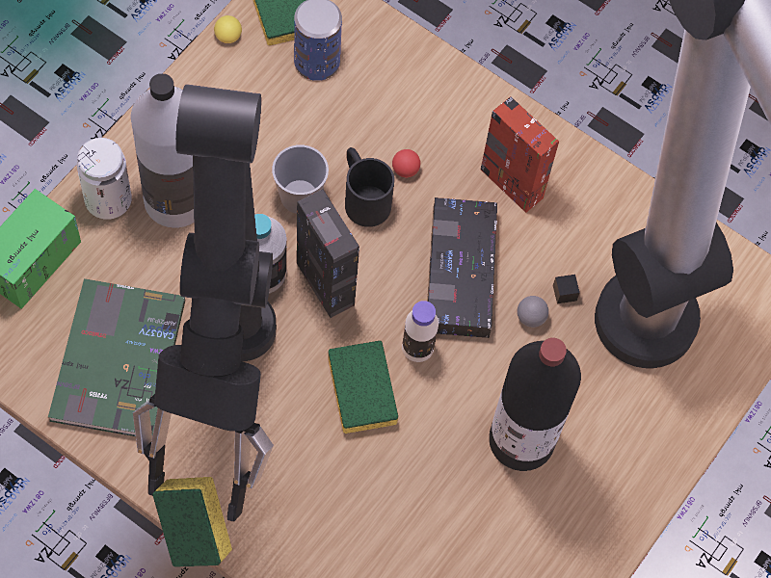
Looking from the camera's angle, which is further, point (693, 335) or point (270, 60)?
point (270, 60)

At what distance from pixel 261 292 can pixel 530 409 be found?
14.31 inches

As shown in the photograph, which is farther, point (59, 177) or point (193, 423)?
point (59, 177)

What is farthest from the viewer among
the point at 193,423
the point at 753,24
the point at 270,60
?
the point at 270,60

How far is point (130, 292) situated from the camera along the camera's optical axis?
2.435 m

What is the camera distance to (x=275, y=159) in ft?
8.062

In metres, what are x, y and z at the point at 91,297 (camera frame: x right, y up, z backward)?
(-0.394, -0.011, -2.429)

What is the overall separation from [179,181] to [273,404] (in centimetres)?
31.8

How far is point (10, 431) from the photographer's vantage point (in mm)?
3275

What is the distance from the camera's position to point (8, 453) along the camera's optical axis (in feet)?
10.687

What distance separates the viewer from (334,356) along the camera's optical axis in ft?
7.877

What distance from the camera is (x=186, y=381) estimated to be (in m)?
1.991

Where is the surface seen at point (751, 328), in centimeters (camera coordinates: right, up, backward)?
(49.9, -5.5, -247.6)

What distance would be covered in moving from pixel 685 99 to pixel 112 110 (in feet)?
5.927

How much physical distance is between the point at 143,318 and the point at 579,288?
595 millimetres

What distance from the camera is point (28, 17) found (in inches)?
143.08

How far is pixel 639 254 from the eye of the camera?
2243mm
